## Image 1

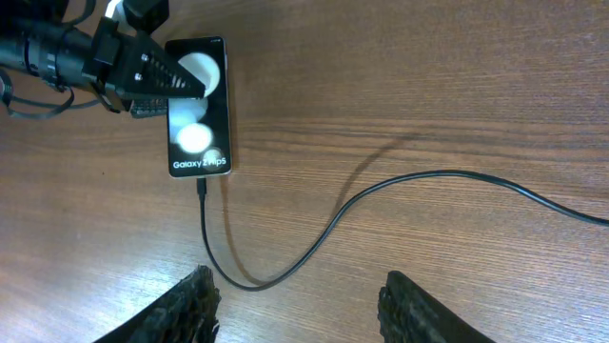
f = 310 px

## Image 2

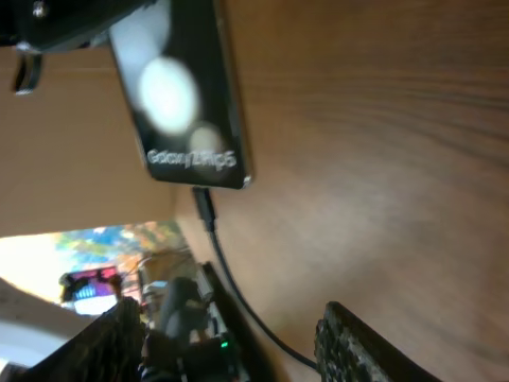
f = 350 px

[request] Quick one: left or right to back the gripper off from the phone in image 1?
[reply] right
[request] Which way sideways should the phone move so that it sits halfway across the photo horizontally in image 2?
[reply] right
